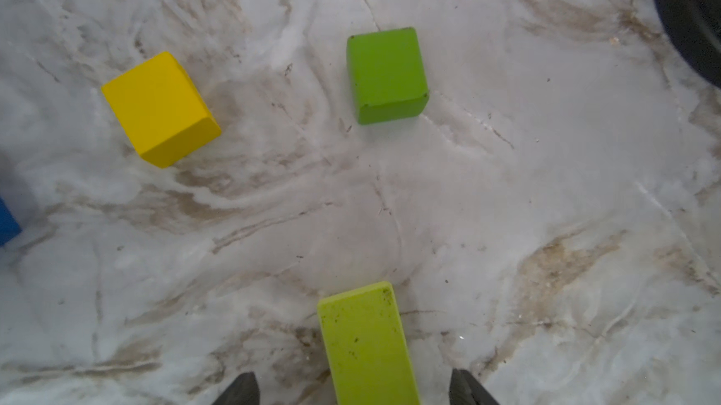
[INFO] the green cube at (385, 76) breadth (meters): 0.031
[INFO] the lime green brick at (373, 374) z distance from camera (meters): 0.105
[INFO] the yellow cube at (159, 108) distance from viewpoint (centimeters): 10.7
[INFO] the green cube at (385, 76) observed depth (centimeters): 11.4
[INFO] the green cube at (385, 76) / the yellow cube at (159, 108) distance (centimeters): 8.9
